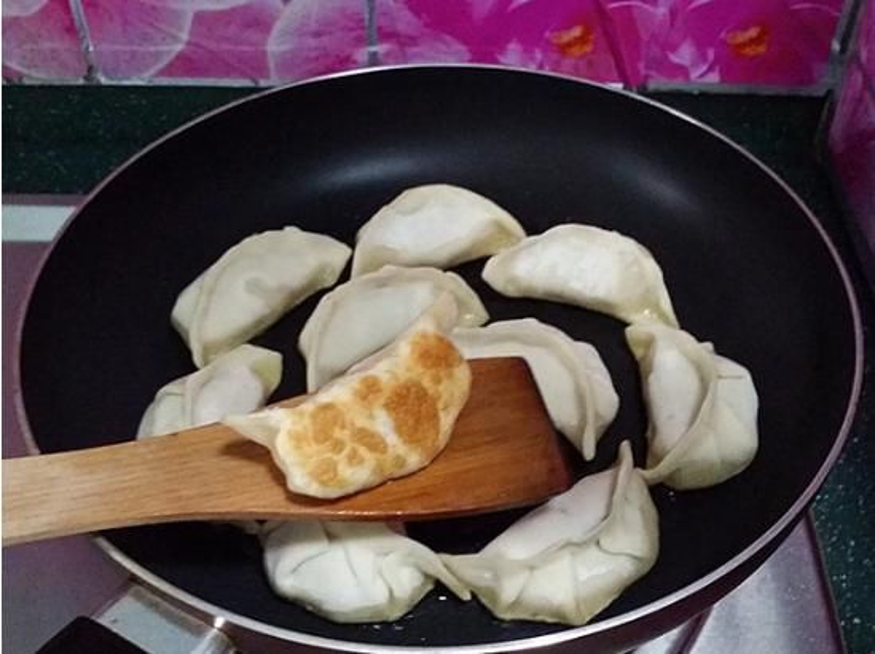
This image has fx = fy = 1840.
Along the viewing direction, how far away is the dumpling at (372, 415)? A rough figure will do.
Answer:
551 mm
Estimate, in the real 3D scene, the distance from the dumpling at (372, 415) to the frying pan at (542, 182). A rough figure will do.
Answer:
186 mm
